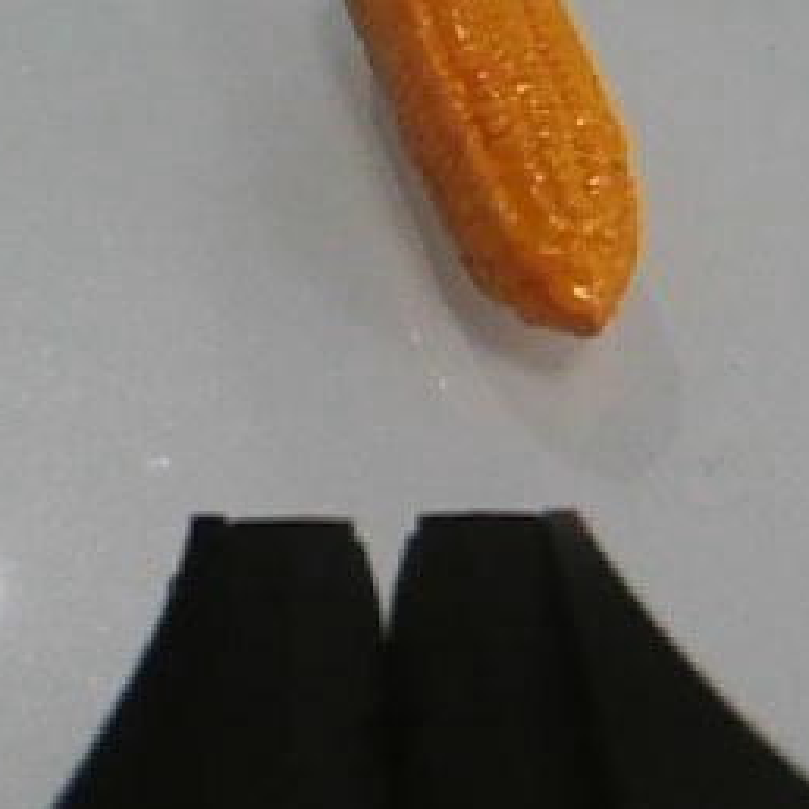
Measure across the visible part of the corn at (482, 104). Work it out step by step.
Real size: about 4.2 cm
Edge pixels: (402, 139), (590, 59)
Size in pixels = sqrt((590 - 402)^2 + (139 - 59)^2) = 204 px
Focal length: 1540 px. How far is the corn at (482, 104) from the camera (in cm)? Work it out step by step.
Distance from the camera = focal length * real size / size in pixels = 1540 * 4.2 / 204 = 31.7 cm
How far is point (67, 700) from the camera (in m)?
0.245
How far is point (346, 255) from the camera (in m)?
0.321
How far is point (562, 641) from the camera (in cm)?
9.7
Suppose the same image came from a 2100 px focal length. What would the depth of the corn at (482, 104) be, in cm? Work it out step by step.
Distance from the camera = focal length * real size / size in pixels = 2100 * 4.2 / 204 = 43.2 cm
